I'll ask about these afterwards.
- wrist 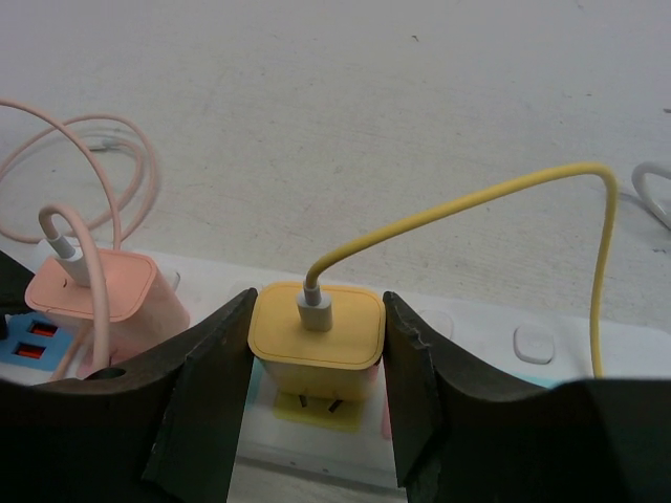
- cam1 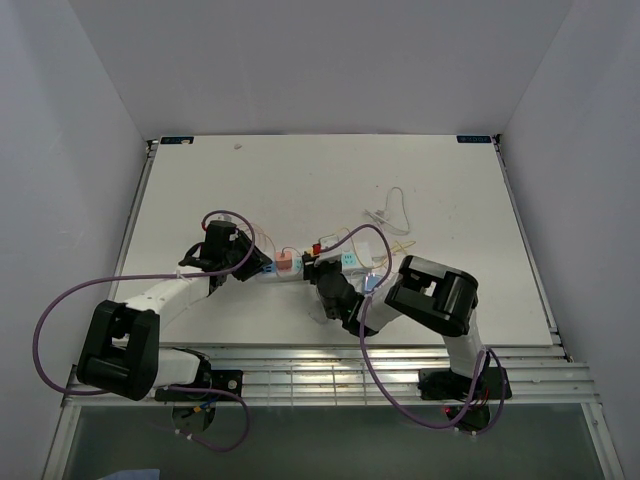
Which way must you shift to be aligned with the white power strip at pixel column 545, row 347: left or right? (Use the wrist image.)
right

